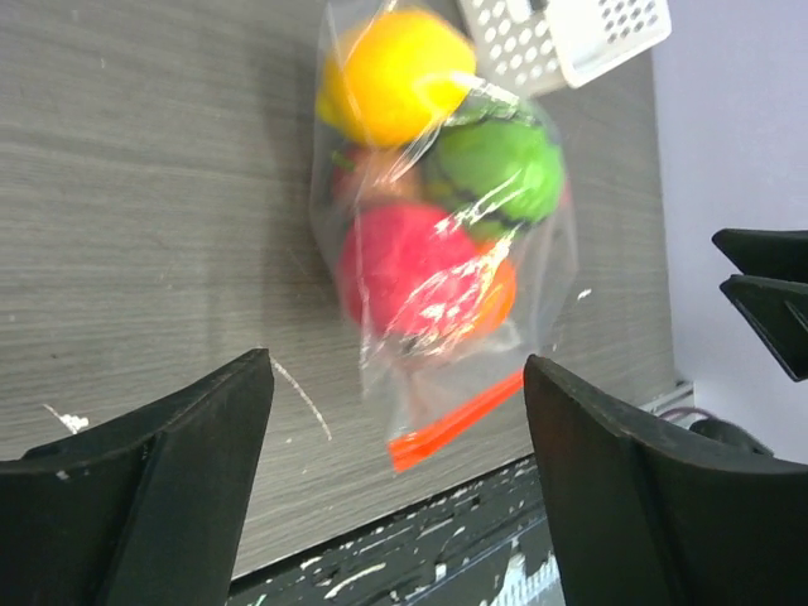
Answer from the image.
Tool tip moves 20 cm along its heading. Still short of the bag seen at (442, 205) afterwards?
no
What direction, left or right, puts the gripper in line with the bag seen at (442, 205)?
right
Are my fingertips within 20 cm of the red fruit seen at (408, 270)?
yes
